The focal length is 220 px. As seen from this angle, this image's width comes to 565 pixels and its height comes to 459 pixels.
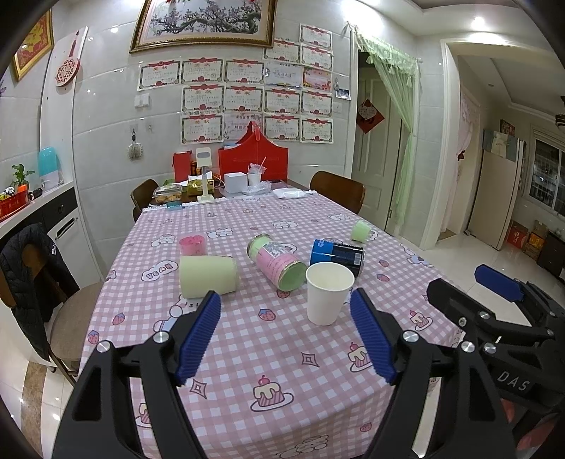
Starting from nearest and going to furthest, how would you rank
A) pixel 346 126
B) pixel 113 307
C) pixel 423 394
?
pixel 423 394, pixel 113 307, pixel 346 126

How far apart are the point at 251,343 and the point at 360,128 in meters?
2.61

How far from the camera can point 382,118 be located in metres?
2.02

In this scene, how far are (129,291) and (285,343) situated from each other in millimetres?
338

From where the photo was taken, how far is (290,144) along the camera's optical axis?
1.46 meters

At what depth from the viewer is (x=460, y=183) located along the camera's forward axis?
232.8 cm

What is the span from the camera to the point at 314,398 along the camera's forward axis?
0.22 m

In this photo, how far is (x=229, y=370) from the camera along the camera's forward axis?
0.815ft

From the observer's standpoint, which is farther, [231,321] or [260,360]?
[231,321]

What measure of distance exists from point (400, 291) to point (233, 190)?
2.869 feet

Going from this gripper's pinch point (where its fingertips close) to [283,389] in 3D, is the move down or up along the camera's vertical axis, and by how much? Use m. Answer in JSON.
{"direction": "down", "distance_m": 0.162}

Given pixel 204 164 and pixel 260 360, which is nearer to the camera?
pixel 260 360

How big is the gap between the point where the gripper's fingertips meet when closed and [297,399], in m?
0.19

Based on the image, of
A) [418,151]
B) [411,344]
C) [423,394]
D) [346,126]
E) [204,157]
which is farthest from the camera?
[418,151]

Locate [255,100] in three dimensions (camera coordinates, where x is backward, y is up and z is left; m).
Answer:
(-1.232, 0.901, 0.192)

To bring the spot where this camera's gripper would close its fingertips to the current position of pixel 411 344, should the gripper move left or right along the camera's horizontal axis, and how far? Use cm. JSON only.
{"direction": "right", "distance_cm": 5.0}

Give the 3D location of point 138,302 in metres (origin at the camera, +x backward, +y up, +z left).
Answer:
(-0.338, -0.128, 0.284)

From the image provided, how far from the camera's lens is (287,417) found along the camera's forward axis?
0.19 meters

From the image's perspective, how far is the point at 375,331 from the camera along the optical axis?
0.269 feet

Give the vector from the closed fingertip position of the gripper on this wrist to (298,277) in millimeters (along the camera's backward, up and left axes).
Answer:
(-277, -43, -27)

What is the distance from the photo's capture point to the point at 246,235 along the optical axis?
626 millimetres

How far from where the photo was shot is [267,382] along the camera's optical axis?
238 millimetres

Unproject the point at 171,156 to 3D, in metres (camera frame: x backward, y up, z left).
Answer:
(-1.186, 0.509, 0.723)

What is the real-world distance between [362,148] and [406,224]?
1.05 m

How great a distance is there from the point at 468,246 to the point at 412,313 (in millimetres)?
2971

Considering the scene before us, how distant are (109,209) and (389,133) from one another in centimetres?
272.7

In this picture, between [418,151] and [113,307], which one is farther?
[418,151]
